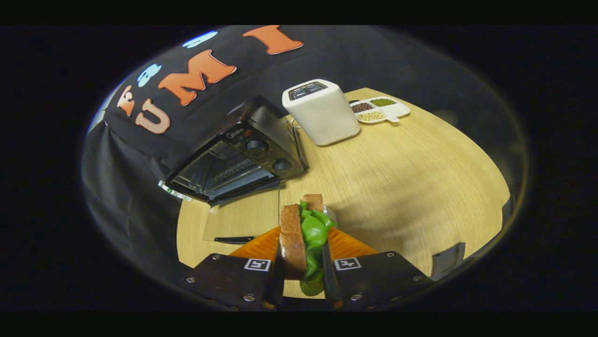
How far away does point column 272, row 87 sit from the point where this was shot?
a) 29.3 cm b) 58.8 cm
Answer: b
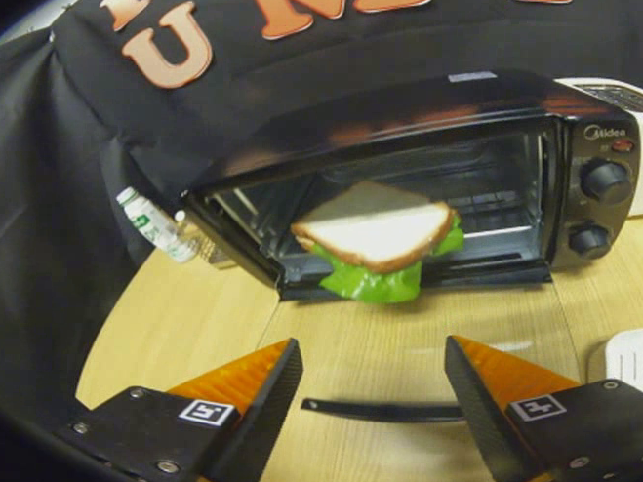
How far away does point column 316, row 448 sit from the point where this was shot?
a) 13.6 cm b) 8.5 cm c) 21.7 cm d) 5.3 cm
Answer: c
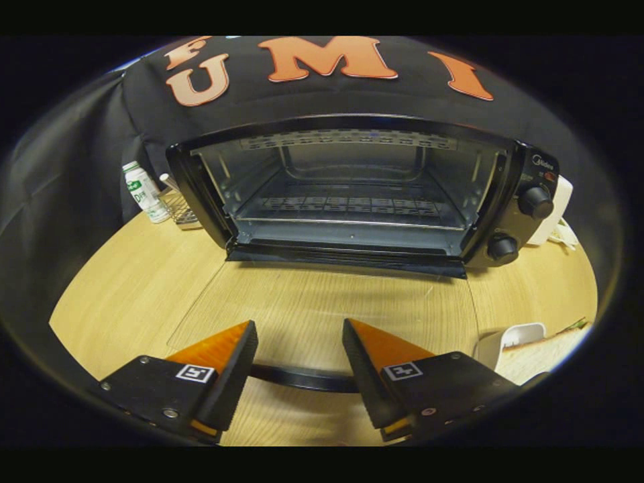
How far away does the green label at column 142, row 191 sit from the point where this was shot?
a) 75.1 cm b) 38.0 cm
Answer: b
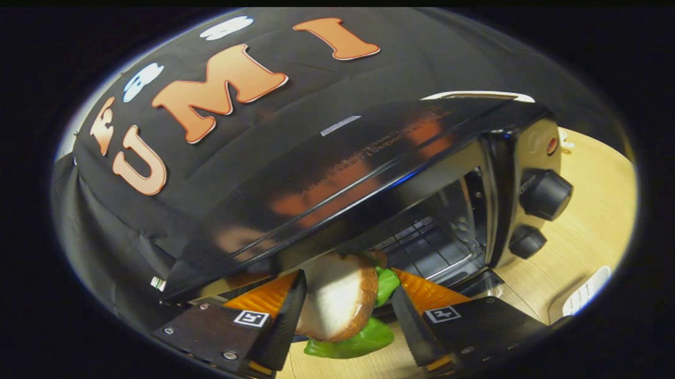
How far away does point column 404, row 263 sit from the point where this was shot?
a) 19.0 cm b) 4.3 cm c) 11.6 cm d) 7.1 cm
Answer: a
